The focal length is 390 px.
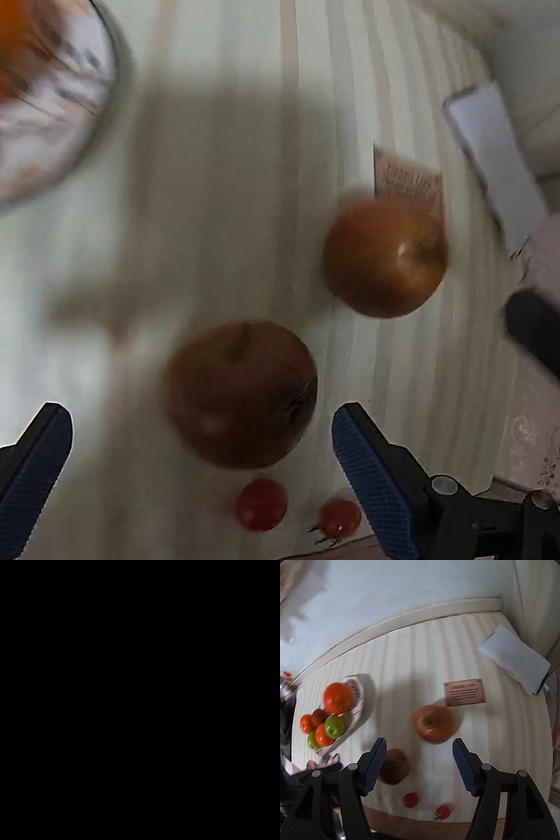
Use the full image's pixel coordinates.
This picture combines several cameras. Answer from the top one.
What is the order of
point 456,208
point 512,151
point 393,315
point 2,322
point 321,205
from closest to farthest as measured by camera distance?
point 2,322, point 393,315, point 321,205, point 456,208, point 512,151

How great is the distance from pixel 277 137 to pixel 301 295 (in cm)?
8.7

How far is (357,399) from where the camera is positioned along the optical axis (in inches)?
8.55

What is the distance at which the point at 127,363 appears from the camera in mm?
159

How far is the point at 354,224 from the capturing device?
190 millimetres

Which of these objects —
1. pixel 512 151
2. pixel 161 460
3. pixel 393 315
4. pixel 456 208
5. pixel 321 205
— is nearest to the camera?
pixel 161 460

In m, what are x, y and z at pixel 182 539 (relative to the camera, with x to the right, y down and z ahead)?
(-0.045, 0.138, 0.165)

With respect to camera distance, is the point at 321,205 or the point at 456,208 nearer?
the point at 321,205

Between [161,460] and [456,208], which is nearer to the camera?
[161,460]

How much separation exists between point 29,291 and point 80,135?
0.235ft

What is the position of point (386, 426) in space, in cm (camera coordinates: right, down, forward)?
(7.2, 9.2, 22.9)

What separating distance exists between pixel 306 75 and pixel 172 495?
9.82 inches

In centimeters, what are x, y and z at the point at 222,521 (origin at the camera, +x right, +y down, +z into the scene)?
(-2.6, 12.9, 17.5)

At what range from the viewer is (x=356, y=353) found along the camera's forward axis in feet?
0.712

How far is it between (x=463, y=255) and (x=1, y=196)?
0.965ft

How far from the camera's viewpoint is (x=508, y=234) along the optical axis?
0.303 metres

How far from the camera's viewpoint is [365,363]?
22.0cm

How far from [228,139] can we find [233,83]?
0.036 m

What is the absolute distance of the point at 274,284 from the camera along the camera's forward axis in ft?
0.638

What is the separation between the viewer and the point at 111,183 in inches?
6.28

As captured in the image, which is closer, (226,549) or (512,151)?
(226,549)

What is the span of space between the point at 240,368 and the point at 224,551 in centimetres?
12.6

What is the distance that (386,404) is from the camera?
0.748ft
